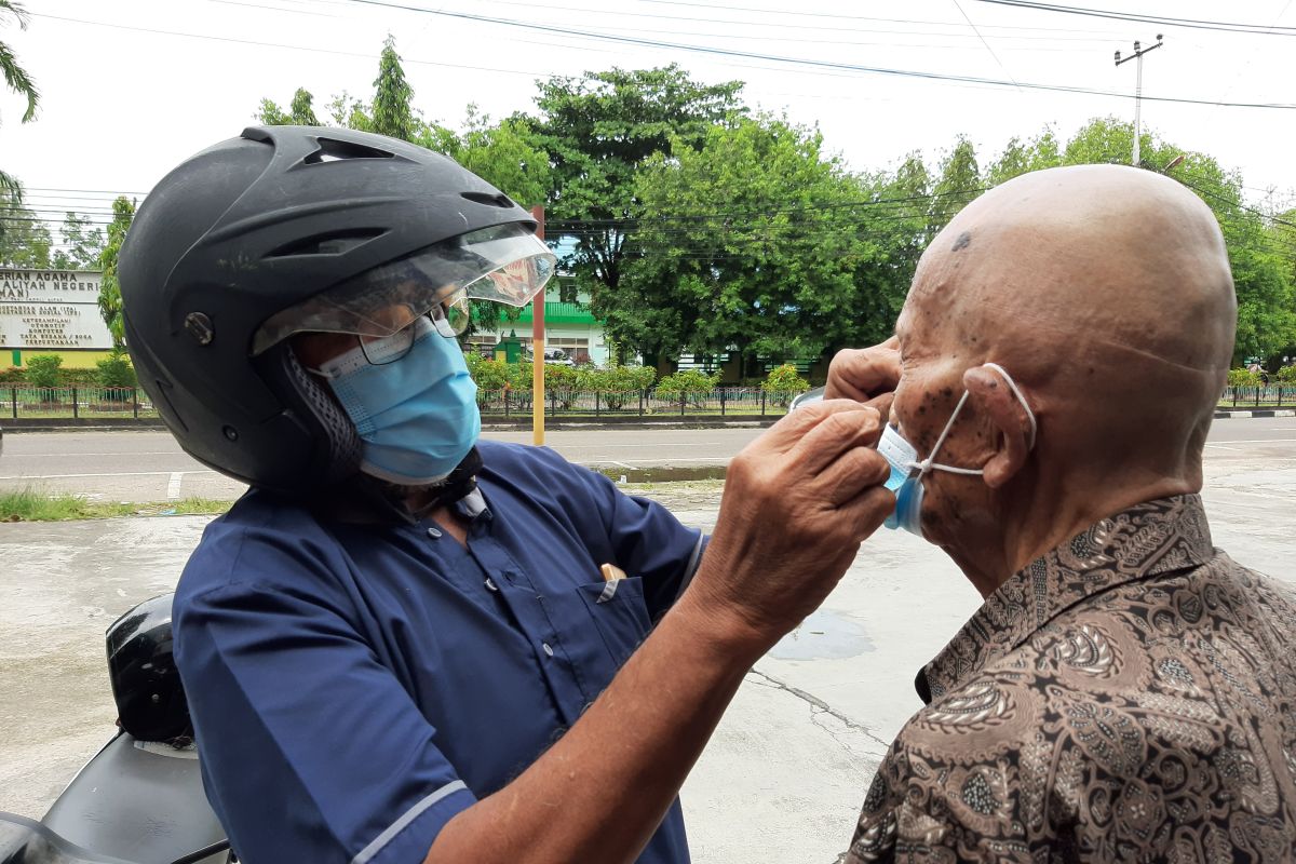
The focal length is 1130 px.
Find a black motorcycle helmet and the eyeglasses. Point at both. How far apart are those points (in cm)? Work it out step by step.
Black motorcycle helmet: at (293, 278), depth ≈ 79.7 cm
Eyeglasses: at (407, 335), depth ≈ 86.5 cm
Difference across the image ≈ 7.4 cm
Depth difference = 86.5 - 79.7 = 6.8 cm
Total distance = √(difference across the image² + depth difference²) = √(7.4² + 6.8²) = 10.0 cm
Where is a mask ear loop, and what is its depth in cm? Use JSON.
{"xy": [950, 426], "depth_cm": 69.8}
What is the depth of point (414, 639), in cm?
76.4
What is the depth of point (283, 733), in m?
0.67
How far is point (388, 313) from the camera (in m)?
0.82
